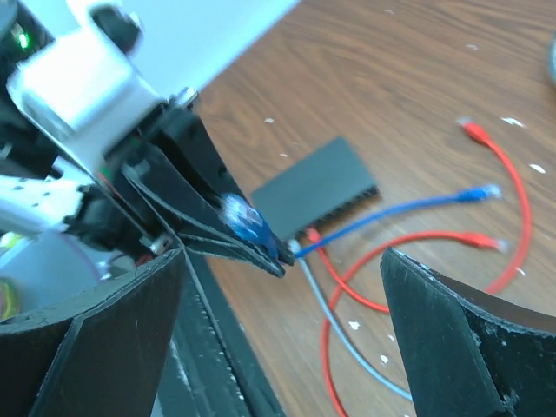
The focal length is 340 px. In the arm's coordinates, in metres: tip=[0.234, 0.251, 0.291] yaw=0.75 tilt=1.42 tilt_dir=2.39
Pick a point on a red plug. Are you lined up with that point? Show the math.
Red plug: at (475, 132)
Going straight down, the gripper lands at: (394, 348)
Offset right in the image ~ 0.138 m
Offset up in the image ~ 0.235 m
Image right, in the arm's axes = (cos(yaw), sin(yaw)) = (cos(0.75), sin(0.75)) = (0.732, 0.682)
Image up, in the arm's axes = (-sin(yaw), cos(yaw)) = (-0.682, 0.732)
Move = offset right * image right + offset up * image up = 0.138 * (0.732, 0.682) + 0.235 * (-0.682, 0.732) = (-0.059, 0.266) m
Target = tip + move = (0.234, 0.251) + (-0.059, 0.266) = (0.175, 0.517) m
Length of the move = sqrt((-0.059)**2 + 0.266**2) = 0.272 m
Lined up (within 0.02 m)? 0.272 >= 0.02, so no
